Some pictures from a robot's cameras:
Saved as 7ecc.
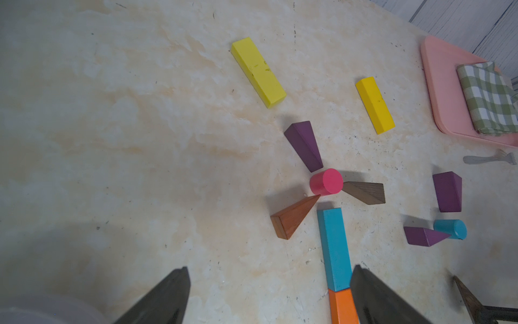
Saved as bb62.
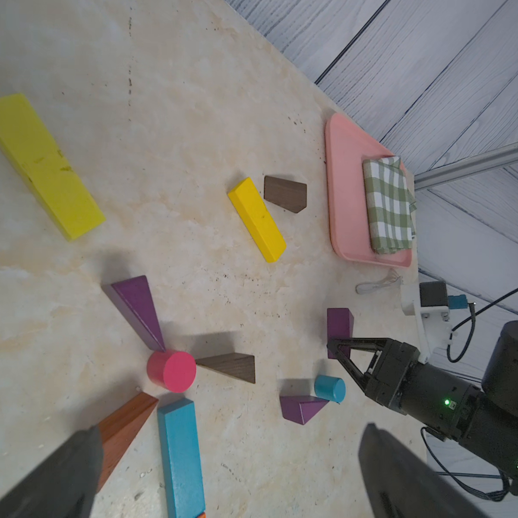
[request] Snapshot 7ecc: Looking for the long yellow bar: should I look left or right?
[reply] right
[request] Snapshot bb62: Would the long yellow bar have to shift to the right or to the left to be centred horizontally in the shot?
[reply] right
